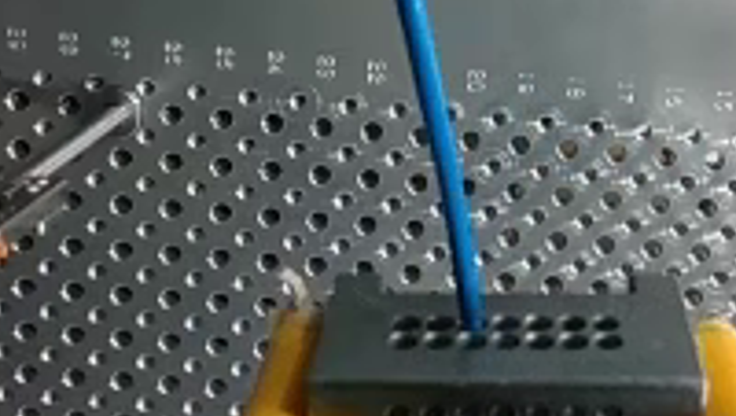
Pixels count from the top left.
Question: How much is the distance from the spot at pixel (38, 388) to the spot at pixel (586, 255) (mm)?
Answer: Approximately 243 millimeters.

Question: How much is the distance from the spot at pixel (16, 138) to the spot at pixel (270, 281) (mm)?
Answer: Approximately 116 millimeters.

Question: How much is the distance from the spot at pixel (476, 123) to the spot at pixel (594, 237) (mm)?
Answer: Approximately 70 millimeters.

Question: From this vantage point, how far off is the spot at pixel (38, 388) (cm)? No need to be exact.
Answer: Around 50 centimeters.

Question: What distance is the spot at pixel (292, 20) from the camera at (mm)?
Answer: Approximately 438 millimeters.

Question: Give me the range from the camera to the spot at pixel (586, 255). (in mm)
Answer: It's 457 millimeters away.

